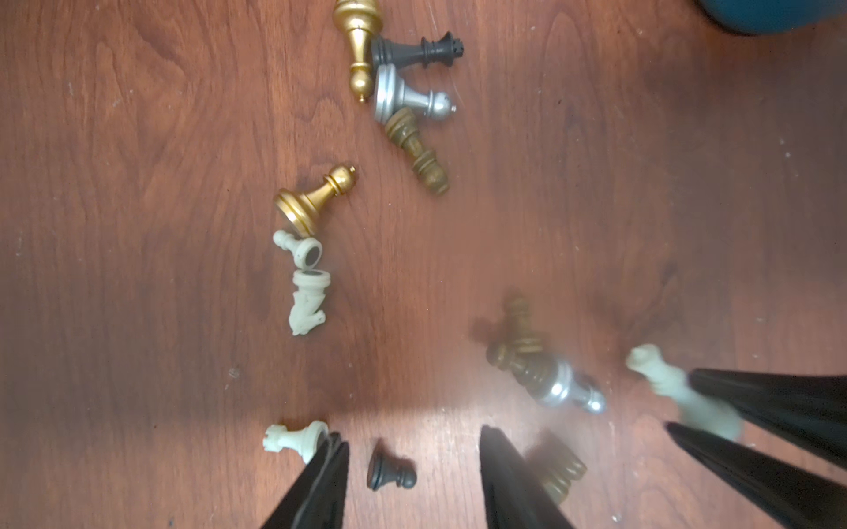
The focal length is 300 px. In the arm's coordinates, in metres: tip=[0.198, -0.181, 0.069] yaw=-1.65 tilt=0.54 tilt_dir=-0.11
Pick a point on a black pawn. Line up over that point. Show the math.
Black pawn: pixel (386, 469)
Where the gripper would land: (417, 376)
Error right in the picture ≈ -0.016 m
Error up in the picture ≈ -0.038 m
Picture right, in the arm's axes = (cos(yaw), sin(yaw)) = (cos(-1.65), sin(-1.65)) = (-0.079, -0.997)
Picture up, in the arm's axes = (-sin(yaw), cos(yaw)) = (0.997, -0.079)
Move = error right · picture right + error up · picture up = -0.016 · (-0.079, -0.997) + (-0.038) · (0.997, -0.079) = (-0.037, 0.019) m
New position = tip + move = (0.198, -0.181) + (-0.037, 0.019) = (0.161, -0.162) m
Distance to move = √((-0.037)² + 0.019²) = 0.042 m
Lined up before the move (within 0.02 m)? 0.042 ≥ 0.02, so no
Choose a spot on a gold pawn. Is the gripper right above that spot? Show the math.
Gold pawn: pixel (401, 127)
Where the gripper would land: (417, 376)
Error right in the picture ≈ -0.008 m
Error up in the picture ≈ 0.120 m
Picture right, in the arm's axes = (cos(yaw), sin(yaw)) = (cos(-1.65), sin(-1.65)) = (-0.079, -0.997)
Picture up, in the arm's axes = (-sin(yaw), cos(yaw)) = (0.997, -0.079)
Move = error right · picture right + error up · picture up = -0.008 · (-0.079, -0.997) + 0.120 · (0.997, -0.079) = (0.120, -0.002) m
New position = tip + move = (0.198, -0.181) + (0.120, -0.002) = (0.318, -0.183) m
Distance to move = √(0.120² + (-0.002)²) = 0.120 m
Lined up (within 0.02 m)? 0.120 ≥ 0.02, so no
